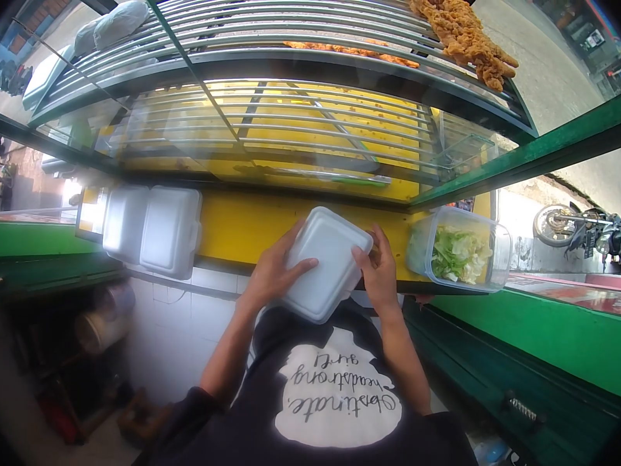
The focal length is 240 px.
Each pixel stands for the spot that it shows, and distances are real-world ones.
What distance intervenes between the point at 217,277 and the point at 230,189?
104.7 centimetres

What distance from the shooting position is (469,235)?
0.443 m

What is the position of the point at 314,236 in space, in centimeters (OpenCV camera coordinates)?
(0.6, 0.6, 40.1)

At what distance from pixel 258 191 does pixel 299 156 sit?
11.3cm

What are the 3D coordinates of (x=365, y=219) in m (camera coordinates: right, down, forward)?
(0.114, -0.028, 0.484)

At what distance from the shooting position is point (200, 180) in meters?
0.435

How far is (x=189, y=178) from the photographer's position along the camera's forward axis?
432mm

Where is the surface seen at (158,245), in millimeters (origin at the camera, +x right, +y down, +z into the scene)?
(-307, 26, 413)

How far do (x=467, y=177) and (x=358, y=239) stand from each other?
0.213 metres

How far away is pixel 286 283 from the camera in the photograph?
377mm

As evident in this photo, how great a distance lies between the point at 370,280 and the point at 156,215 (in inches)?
16.80

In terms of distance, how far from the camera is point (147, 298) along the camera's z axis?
120.9 cm

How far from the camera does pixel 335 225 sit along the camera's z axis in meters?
0.407

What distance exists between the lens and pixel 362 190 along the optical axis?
440 mm

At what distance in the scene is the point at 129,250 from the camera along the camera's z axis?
40.1 cm

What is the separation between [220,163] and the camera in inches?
16.48
